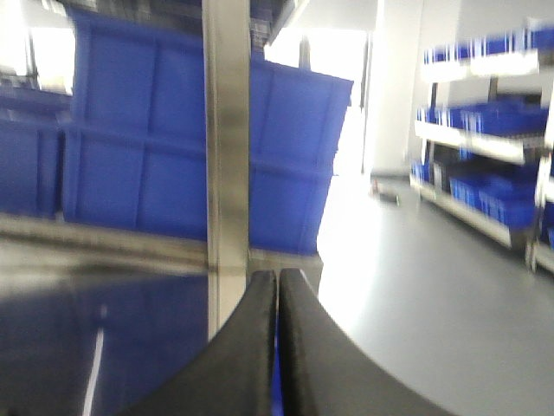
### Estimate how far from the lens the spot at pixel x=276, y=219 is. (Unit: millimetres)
767 millimetres

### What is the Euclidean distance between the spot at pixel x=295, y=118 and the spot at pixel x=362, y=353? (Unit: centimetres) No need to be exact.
67 centimetres

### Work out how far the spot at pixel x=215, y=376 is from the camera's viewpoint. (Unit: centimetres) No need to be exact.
7 centimetres

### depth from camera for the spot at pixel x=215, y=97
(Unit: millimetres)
613 millimetres

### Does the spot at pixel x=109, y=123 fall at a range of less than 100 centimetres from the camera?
yes

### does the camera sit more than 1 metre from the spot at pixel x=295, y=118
no

